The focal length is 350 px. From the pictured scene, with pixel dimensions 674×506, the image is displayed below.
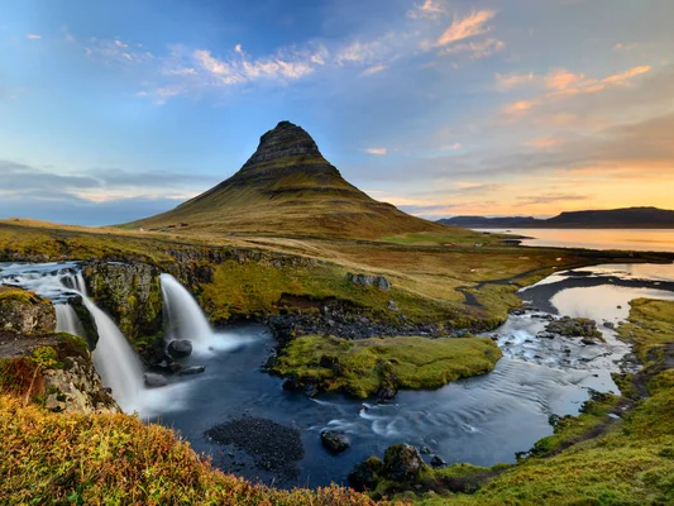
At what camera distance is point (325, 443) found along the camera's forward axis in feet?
70.3

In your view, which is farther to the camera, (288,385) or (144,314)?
(144,314)

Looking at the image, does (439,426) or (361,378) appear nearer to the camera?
(439,426)

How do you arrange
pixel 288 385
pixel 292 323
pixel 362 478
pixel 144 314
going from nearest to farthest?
1. pixel 362 478
2. pixel 288 385
3. pixel 144 314
4. pixel 292 323

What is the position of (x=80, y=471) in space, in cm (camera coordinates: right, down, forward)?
(-504, 429, 669)

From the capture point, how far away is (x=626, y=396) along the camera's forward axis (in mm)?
27211

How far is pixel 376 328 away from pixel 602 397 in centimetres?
2368

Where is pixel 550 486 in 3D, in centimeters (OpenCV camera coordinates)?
(758, 832, 1243)

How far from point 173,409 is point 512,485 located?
2177 centimetres

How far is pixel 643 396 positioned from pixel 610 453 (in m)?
16.5

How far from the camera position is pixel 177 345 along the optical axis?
1380 inches

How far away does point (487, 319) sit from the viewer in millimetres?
51037

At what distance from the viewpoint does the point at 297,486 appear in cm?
1770

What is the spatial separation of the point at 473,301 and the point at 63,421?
61119 millimetres

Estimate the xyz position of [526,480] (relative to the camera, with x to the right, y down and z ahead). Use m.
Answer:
(7.49, 9.00, 13.81)

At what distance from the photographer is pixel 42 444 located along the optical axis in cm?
720

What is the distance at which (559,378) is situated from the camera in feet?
105

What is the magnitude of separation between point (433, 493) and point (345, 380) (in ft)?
48.1

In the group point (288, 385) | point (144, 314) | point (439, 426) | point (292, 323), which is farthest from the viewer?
point (292, 323)

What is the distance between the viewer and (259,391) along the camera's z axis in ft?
93.2

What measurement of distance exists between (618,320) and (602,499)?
5578 centimetres

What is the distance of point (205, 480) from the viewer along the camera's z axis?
7582 mm
